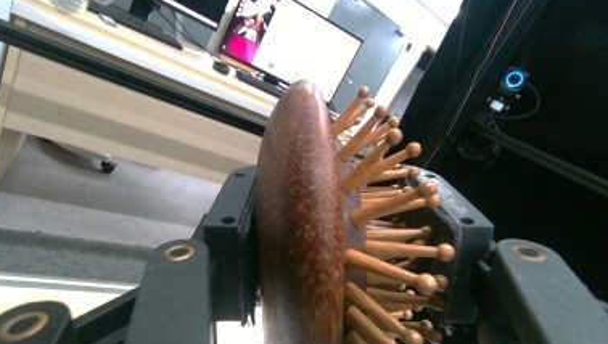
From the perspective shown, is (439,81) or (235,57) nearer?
(439,81)

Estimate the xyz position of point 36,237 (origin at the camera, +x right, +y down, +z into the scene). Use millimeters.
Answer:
(-937, 228, 1191)

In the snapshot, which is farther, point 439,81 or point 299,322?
point 439,81

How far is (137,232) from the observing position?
1.464m

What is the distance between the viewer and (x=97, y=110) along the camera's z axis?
117.3cm

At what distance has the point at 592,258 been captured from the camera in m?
1.045

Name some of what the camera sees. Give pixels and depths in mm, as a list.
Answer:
- ball-tipped wooden pins [390,253]: 87 mm

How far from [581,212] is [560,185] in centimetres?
10.1

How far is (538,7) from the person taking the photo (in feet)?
3.988

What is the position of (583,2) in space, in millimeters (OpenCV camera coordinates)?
(902, -549, 1143)

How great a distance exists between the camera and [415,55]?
538.2 cm

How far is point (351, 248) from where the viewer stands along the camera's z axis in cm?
8.5

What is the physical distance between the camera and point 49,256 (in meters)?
1.159

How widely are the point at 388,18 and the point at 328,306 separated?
5.508 metres

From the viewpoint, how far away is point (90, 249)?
1.269 m

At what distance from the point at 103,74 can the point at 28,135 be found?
119.7cm

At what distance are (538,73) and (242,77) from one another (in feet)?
3.719

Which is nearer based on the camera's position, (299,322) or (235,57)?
(299,322)
